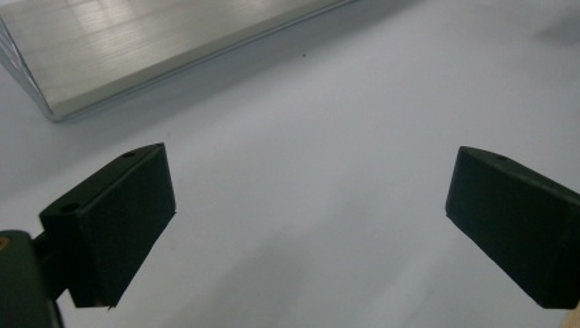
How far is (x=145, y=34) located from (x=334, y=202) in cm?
19.4

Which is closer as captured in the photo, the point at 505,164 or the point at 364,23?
the point at 505,164

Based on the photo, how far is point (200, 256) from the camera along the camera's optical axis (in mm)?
143

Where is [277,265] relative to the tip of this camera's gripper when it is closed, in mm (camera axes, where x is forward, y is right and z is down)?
(30, -16, 47)

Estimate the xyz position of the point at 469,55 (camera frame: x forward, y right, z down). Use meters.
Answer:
(0.255, 0.156, -0.094)

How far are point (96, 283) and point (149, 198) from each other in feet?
0.079

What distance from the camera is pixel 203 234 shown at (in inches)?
5.89

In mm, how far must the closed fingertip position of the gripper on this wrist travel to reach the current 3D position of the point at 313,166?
66

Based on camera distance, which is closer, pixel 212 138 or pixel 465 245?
pixel 465 245

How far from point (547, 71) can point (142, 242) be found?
1.046 ft

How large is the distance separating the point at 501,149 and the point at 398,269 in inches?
4.56

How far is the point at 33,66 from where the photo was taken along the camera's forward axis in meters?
0.201

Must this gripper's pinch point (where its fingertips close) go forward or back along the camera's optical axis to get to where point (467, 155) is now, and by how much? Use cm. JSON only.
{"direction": "back", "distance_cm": 4.1}

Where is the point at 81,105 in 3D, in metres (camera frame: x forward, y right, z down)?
(0.190, -0.134, -0.038)

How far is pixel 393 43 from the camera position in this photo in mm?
262

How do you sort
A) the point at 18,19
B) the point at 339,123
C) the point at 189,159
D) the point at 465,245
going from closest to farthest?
the point at 465,245 < the point at 189,159 < the point at 339,123 < the point at 18,19

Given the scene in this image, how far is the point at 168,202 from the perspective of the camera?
9.0cm

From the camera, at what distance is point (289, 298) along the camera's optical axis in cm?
13.3

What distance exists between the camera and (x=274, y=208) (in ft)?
0.524

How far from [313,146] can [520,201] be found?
0.131 m

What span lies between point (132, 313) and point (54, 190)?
8.6 cm

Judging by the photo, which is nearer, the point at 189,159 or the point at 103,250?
the point at 103,250

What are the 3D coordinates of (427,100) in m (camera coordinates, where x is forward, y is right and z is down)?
(0.217, 0.101, -0.047)

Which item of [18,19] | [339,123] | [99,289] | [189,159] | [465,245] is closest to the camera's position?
[99,289]

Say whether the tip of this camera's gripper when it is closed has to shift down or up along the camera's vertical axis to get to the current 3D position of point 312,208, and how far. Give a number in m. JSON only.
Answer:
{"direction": "down", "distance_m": 0.022}

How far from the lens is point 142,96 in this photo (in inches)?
8.16

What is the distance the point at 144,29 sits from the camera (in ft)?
0.763
